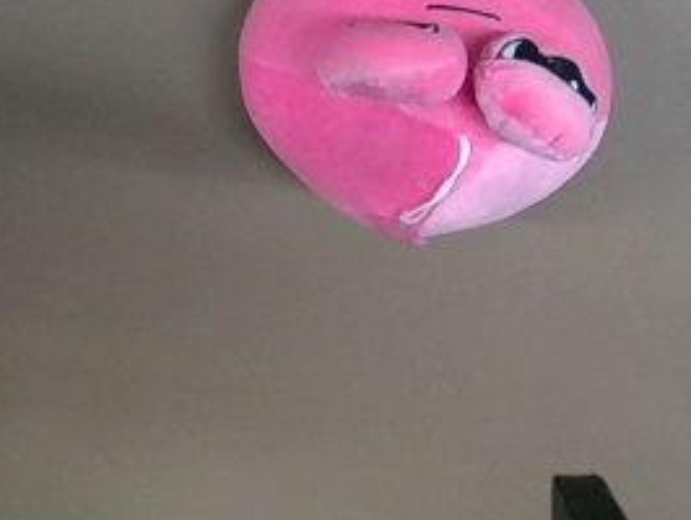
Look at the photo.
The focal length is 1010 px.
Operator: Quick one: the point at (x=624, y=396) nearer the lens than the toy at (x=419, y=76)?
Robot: no
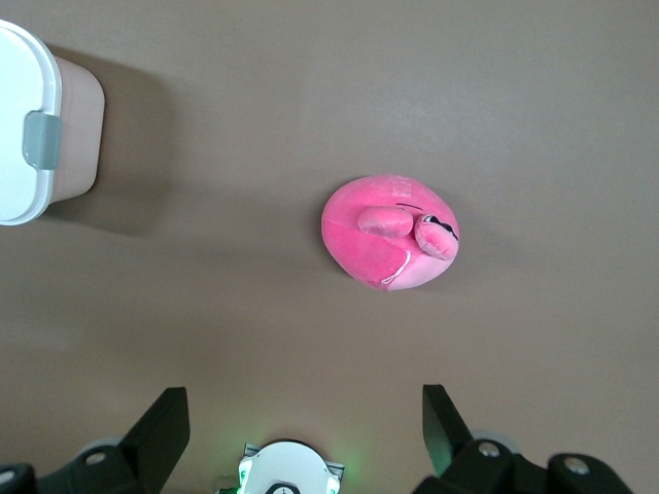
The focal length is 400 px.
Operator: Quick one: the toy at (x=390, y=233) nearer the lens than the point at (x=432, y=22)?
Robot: yes
